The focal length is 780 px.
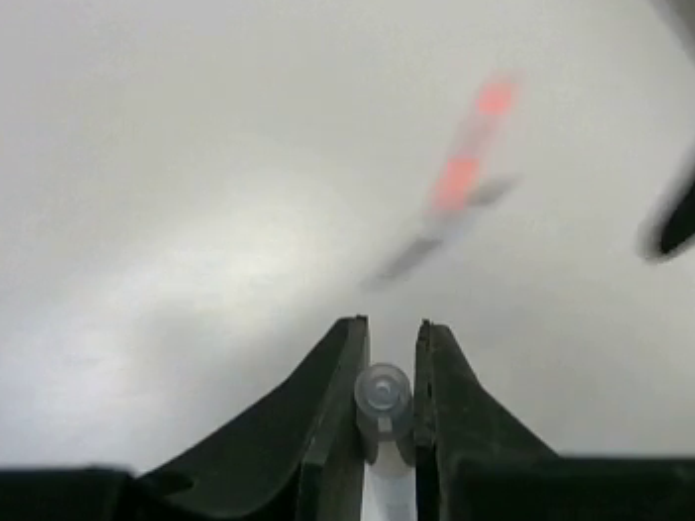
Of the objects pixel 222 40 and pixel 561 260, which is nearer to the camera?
pixel 222 40

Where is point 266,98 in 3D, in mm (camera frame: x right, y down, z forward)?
(-52, -105, 508)

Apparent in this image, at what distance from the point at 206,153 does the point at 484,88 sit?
237 millimetres

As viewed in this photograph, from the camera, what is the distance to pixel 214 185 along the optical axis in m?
0.476

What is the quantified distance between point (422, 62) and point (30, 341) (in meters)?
0.334

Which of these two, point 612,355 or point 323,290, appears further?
point 612,355

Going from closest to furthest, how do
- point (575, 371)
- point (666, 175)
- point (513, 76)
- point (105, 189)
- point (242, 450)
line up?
point (242, 450) < point (105, 189) < point (575, 371) < point (513, 76) < point (666, 175)

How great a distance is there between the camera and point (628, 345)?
0.592 metres

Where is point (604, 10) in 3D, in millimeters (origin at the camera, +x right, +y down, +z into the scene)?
(240, -233, 698)

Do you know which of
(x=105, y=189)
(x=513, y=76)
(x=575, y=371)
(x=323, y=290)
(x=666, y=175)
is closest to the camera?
(x=105, y=189)

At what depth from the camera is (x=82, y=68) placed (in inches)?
18.09

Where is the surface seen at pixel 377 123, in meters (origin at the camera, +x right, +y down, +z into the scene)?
(0.021, -0.096, 0.542)

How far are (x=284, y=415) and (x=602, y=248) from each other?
555 millimetres

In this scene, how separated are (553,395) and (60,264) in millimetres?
336

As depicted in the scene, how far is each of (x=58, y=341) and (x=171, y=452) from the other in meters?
0.082

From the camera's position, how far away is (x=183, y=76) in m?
0.487

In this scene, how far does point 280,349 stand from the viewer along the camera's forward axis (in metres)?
0.465

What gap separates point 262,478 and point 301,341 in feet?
1.307

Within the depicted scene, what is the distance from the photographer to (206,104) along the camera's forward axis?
19.26 inches

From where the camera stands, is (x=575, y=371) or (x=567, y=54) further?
(x=567, y=54)

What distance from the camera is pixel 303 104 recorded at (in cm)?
52.1

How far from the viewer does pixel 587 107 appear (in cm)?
64.8

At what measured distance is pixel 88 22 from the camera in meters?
0.468
